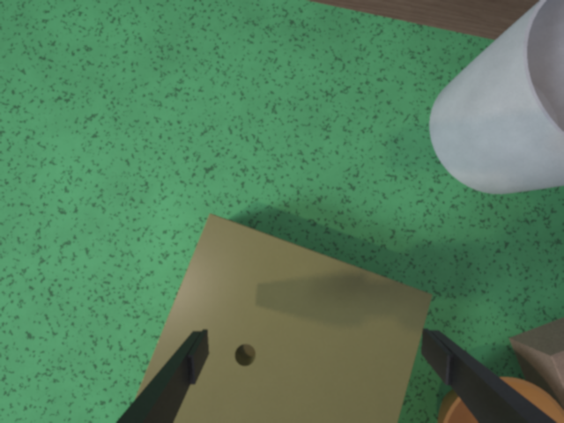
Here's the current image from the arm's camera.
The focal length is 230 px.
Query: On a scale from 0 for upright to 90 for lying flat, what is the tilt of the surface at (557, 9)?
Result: 0 deg
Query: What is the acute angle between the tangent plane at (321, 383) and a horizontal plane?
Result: 0 deg
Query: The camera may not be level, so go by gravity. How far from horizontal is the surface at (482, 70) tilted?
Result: 89 deg
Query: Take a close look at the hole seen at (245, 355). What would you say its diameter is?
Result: 1.2 centimetres
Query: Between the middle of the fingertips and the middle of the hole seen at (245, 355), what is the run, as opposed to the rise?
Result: 4.3 centimetres
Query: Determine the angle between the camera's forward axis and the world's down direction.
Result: 6 deg
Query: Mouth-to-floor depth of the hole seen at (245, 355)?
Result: 0.8 centimetres
